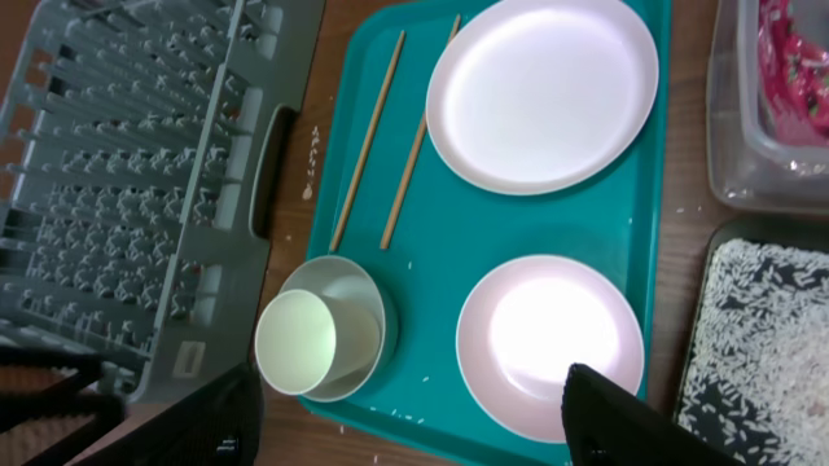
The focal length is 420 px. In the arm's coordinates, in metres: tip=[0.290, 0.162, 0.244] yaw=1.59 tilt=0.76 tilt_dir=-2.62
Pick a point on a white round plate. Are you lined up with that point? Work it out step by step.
White round plate: pixel (548, 319)
Where the gripper would land if it went straight down: (549, 344)
Offset right in the image ≈ 0.001 m
Offset up in the image ≈ 0.018 m
Image right, in the arm's axes = (cos(yaw), sin(yaw)) = (cos(1.59), sin(1.59)) = (-0.019, 1.000)
Image up, in the arm's axes = (-sin(yaw), cos(yaw)) = (-1.000, -0.019)
Move = offset right · image right + offset up · image up = 0.001 · (-0.019, 1.000) + 0.018 · (-1.000, -0.019) = (-0.018, 0.001) m
Goal = tip + move = (0.290, 0.162) + (-0.018, 0.001) = (0.272, 0.163) m
Length of the move = √((-0.018)² + 0.001²) = 0.018 m
Lined up (within 0.02 m)? 0.018 < 0.02, so yes
